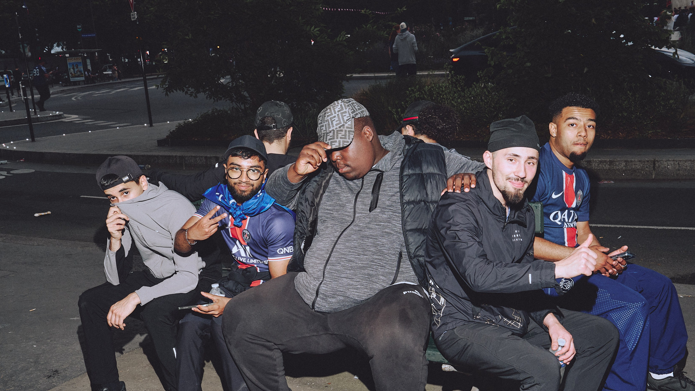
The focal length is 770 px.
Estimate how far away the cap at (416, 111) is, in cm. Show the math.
Edges: (403, 122), (425, 100)
True span ~ 14.5 cm
Apparent span = sqrt((425 - 403)**2 + (122 - 100)**2) = 31 px
Distance from the camera = focal length * true span / apparent span = 770 * 14.5 / 31 = 360.2 cm
